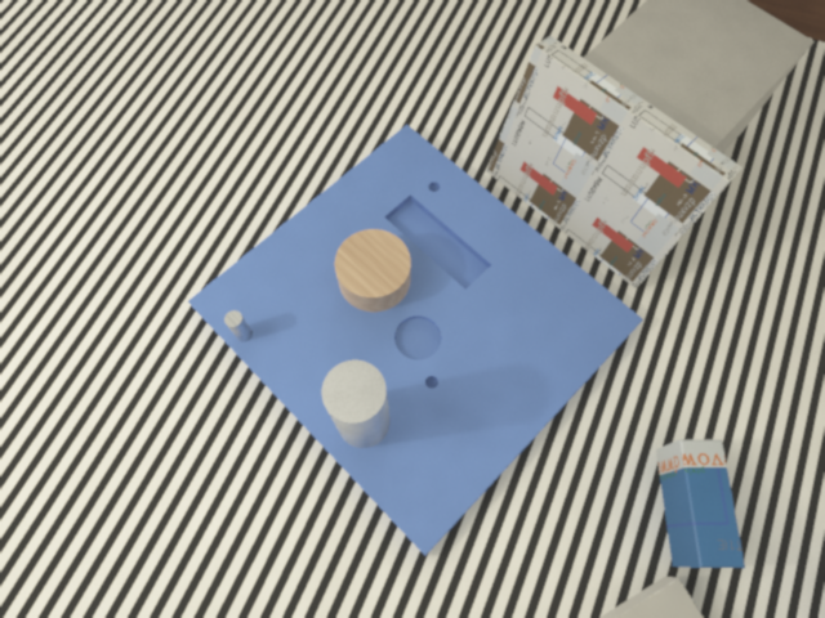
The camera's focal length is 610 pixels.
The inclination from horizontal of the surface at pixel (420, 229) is 0°.
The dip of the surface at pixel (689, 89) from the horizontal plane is 0°.
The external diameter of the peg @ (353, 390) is 2.5 centimeters.
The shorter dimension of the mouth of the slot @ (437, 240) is 2.1 centimeters.
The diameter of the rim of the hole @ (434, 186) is 0.7 centimeters.
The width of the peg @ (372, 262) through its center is 3.8 centimeters.
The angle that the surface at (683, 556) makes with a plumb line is 0°.
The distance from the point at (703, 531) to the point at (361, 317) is 18.5 centimeters.
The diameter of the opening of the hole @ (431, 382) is 0.6 centimeters.
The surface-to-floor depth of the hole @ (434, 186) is 0.3 centimeters.
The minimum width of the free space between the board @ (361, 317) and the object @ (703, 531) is 4.6 centimeters.
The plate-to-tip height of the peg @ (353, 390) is 6.1 centimeters.
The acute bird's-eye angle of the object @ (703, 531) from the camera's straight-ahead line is 1°.
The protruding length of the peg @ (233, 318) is 2.2 centimeters.
